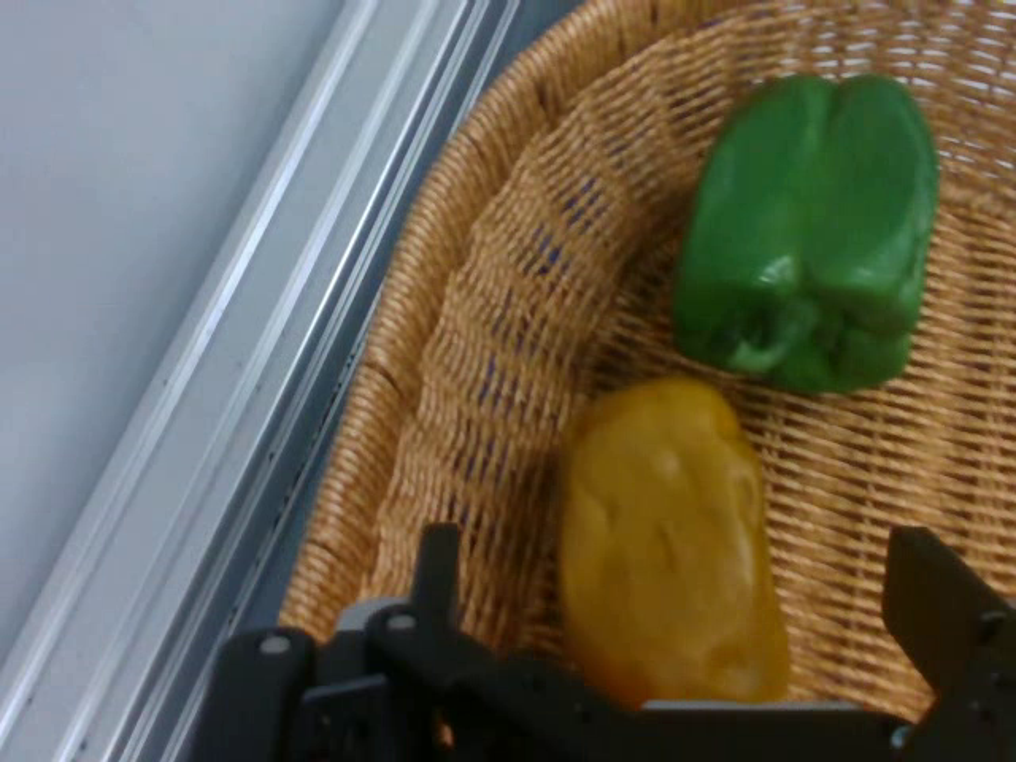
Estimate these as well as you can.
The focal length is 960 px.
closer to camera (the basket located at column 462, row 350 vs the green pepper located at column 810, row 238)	the green pepper
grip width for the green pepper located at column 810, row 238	6 centimeters
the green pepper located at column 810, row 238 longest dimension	9 centimeters
